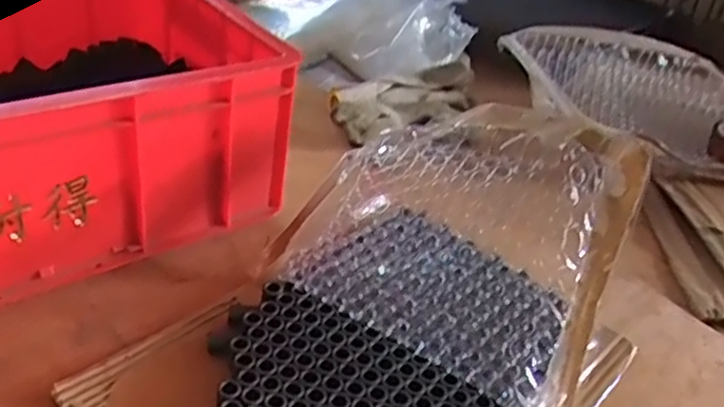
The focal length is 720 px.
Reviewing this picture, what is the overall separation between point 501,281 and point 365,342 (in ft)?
0.334

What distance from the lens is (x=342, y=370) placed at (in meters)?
0.453

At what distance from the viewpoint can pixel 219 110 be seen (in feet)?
1.710

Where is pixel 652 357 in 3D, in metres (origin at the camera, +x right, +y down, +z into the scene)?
(0.217, 0.115, 0.536)

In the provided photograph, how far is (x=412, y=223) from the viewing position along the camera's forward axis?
0.465 m

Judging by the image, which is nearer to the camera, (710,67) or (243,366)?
(243,366)

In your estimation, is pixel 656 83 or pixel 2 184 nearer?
pixel 2 184

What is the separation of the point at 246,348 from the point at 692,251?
0.455 m

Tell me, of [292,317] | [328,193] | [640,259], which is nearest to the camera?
[292,317]

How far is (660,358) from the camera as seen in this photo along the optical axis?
53.7 centimetres

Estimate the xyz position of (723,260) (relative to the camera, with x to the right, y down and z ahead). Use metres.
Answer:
(0.342, 0.054, 0.680)

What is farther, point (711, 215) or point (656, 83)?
point (656, 83)

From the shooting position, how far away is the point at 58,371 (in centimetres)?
45.5

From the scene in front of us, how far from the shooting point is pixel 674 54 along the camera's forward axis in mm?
1080

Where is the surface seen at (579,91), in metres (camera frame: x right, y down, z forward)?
(0.264, -0.136, 0.873)

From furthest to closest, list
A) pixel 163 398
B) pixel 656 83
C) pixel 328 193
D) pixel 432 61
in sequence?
pixel 656 83, pixel 432 61, pixel 328 193, pixel 163 398

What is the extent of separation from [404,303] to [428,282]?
0.083 ft

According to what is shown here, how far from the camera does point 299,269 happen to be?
1.691 feet

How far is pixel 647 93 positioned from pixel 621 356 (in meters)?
0.556

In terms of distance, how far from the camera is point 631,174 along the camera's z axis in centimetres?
44.2

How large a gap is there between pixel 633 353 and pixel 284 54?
0.339 meters

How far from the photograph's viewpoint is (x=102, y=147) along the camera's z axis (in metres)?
0.482

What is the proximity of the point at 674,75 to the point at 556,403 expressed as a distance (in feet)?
2.525
